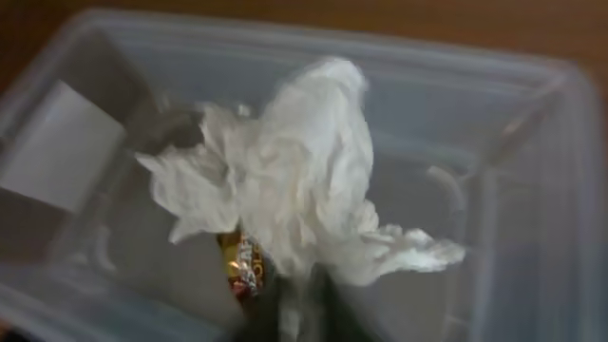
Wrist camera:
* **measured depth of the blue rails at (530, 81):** Not in the image
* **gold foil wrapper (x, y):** (241, 266)
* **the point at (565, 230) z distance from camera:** 12.3 centimeters
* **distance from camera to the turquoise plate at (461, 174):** No turquoise plate in this image
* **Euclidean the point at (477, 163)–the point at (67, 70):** 30.7 centimeters
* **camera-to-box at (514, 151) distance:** 18.1 centimeters
